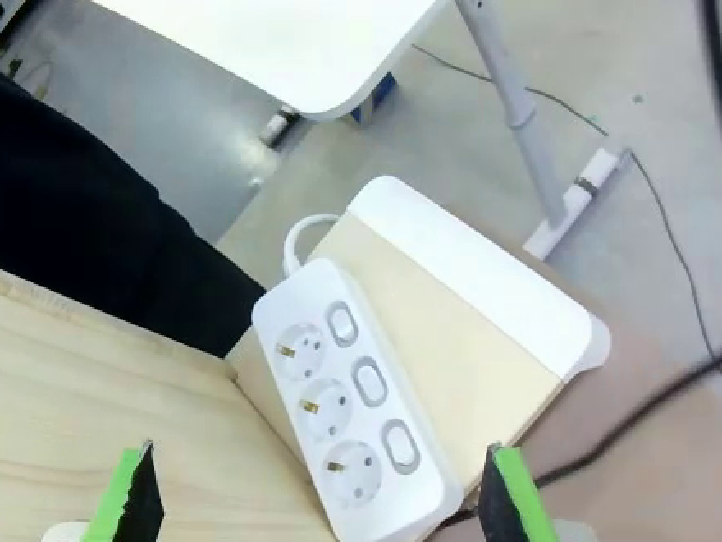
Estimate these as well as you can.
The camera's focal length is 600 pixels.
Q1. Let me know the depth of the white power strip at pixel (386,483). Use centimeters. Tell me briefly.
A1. The white power strip at pixel (386,483) appears at a camera distance of 30.6 centimeters.

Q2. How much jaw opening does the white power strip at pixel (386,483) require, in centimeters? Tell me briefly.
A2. The real width of the white power strip at pixel (386,483) is roughly 7.5 centimeters.

